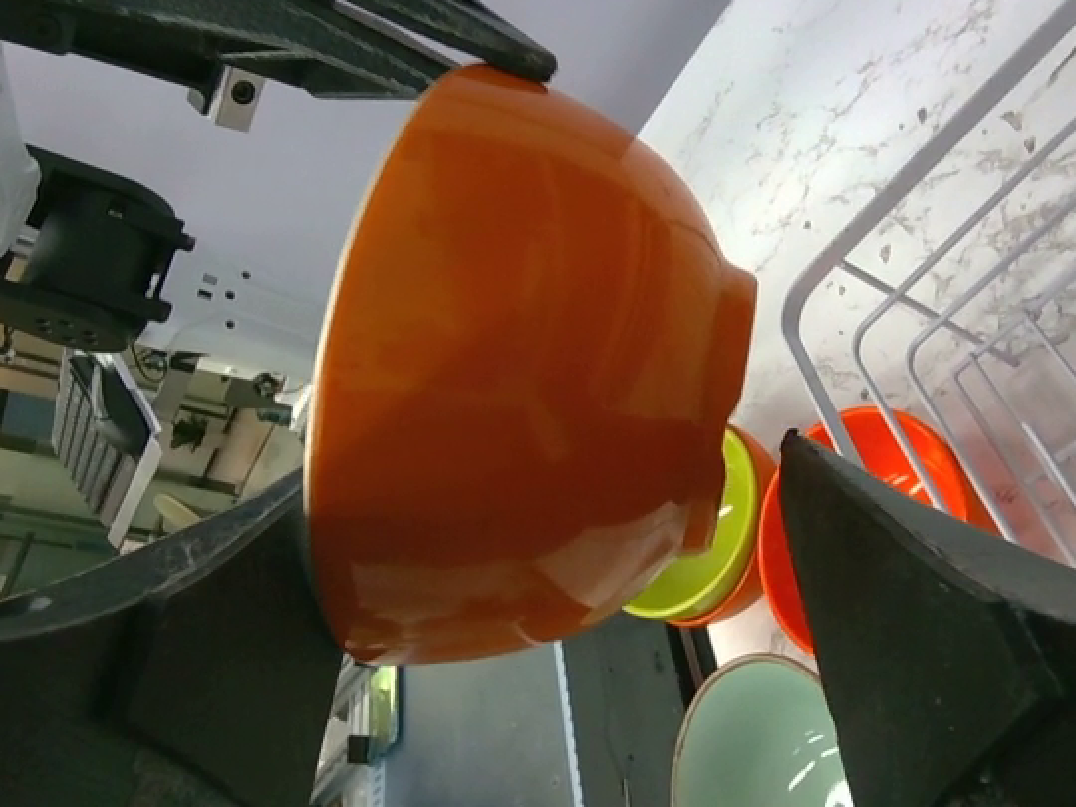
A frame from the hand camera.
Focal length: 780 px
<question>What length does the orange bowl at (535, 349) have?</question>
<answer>Around 9.2 cm, longest side.</answer>
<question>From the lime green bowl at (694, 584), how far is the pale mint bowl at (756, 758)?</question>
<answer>8.5 cm or so.</answer>
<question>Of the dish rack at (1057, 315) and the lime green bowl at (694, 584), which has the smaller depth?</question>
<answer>It looks like the dish rack is nearer.</answer>
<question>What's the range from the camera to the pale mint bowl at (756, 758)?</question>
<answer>Estimated at 36.8 cm.</answer>
